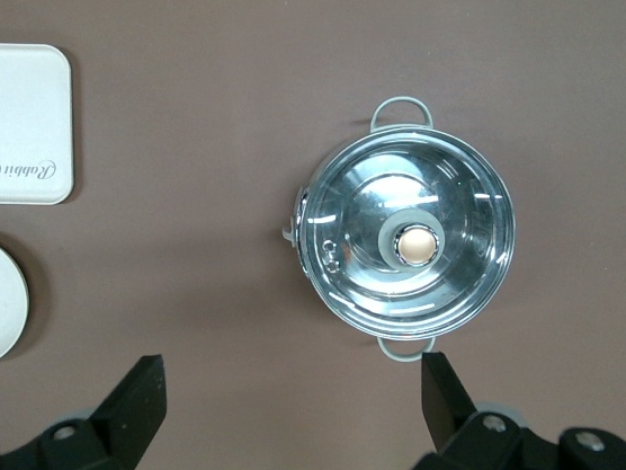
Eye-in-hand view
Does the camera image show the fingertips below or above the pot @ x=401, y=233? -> below
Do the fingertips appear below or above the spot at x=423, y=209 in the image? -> below
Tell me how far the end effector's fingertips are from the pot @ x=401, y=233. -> ~11.5 in
